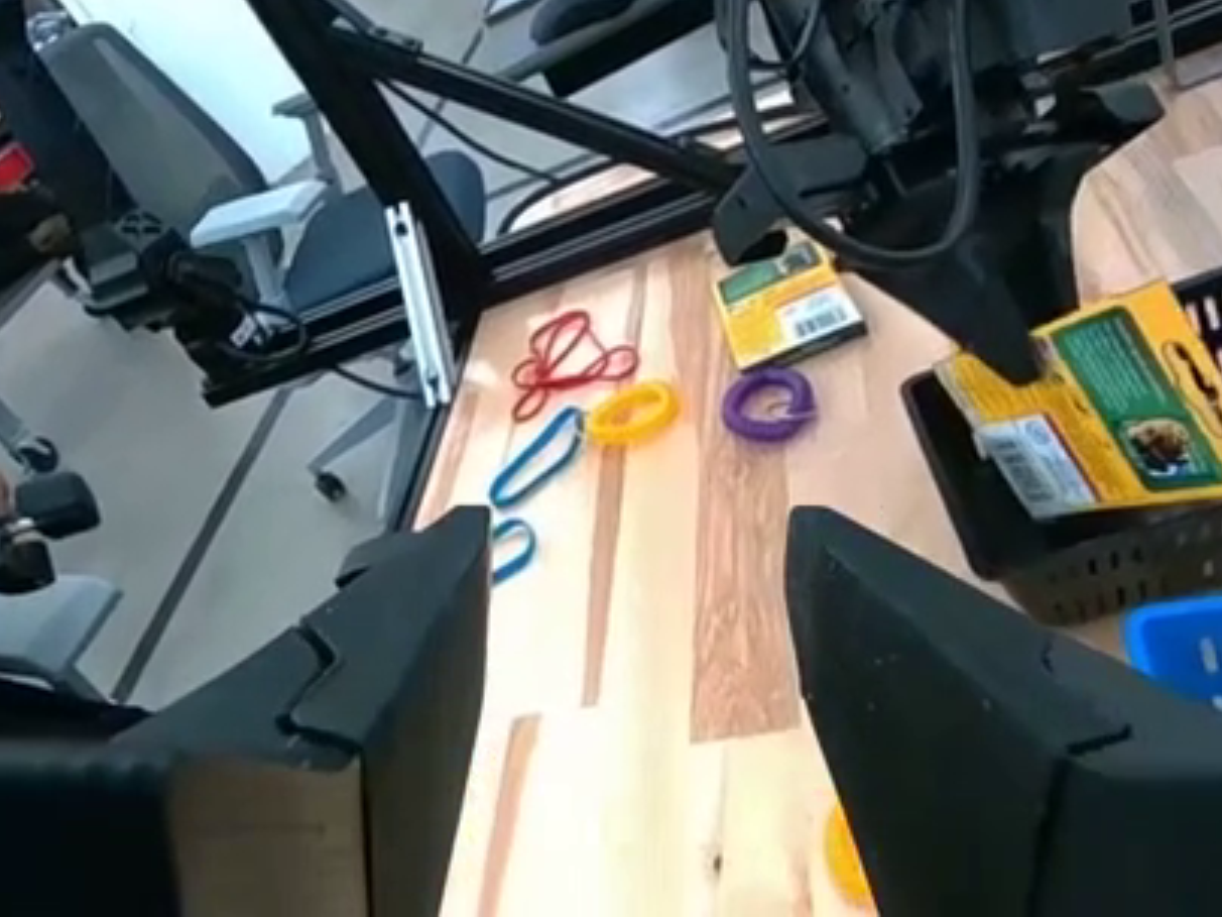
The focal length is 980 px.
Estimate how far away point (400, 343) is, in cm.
81.7
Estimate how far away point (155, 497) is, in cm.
272.8
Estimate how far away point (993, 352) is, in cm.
33.4
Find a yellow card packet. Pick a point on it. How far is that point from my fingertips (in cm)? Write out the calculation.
Where the fingertips would meet: pixel (640, 543), depth ≈ 10.9 cm
Yellow card packet: pixel (1126, 434), depth ≈ 31.6 cm
Forward = object depth - fingertip depth = 31.6 - 10.9 = 20.7 cm
Right of the fingertips ≈ 17.8 cm
Down from the fingertips ≈ 0.0 cm
Distance = √(forward² + right² + down²) = √(20.7² + 17.8² + 0.0²) = 27.3 cm
